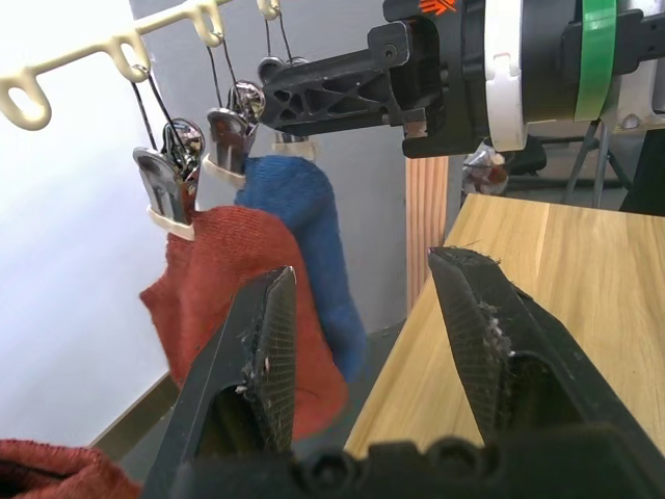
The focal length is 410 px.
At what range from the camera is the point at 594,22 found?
0.386 ft

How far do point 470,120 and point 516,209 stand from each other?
368mm

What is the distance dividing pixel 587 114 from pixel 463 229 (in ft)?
1.057

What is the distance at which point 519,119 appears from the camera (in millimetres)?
139

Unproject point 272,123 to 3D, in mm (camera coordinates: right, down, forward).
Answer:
(-25, -49, 165)

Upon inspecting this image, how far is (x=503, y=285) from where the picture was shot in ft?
0.254

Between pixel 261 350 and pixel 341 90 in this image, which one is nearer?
pixel 261 350

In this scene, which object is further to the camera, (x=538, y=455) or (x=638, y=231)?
(x=638, y=231)

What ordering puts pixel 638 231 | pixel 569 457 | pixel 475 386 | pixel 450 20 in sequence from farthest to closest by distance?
pixel 638 231 > pixel 450 20 > pixel 475 386 > pixel 569 457

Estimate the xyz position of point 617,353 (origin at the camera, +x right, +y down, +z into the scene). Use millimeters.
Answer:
(211, 80, 302)

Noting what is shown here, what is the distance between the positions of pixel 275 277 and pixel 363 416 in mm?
206

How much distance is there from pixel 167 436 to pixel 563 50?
14.5cm

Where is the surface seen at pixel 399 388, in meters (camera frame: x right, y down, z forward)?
(0.046, 0.099, 0.287)

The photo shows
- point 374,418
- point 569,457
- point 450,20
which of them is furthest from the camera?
point 374,418

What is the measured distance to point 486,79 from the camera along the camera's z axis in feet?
0.443

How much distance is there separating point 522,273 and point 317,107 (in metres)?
0.299

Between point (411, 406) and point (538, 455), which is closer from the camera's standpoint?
point (538, 455)

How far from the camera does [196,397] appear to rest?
0.063 metres

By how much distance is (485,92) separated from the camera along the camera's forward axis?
0.452ft

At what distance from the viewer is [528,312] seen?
0.071 metres

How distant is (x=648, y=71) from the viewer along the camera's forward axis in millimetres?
123

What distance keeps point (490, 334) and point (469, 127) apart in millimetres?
101

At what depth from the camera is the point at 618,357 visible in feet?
0.981
